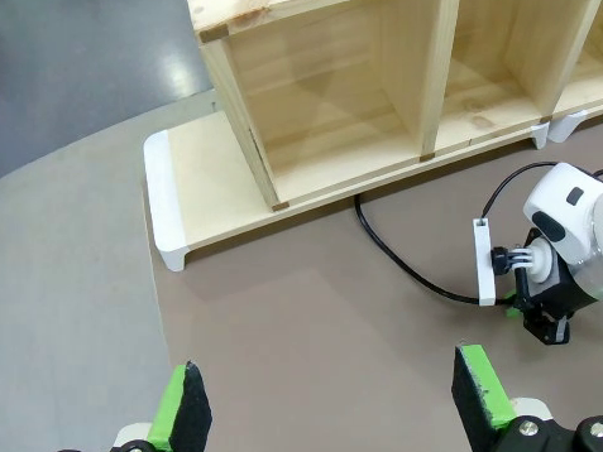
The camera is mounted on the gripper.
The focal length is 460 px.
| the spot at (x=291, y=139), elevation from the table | 6.8 cm |
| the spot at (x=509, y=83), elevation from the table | 6.4 cm |
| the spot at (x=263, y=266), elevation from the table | 0.0 cm |
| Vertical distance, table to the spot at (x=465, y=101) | 6.9 cm |
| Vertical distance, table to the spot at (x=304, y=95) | 6.9 cm |
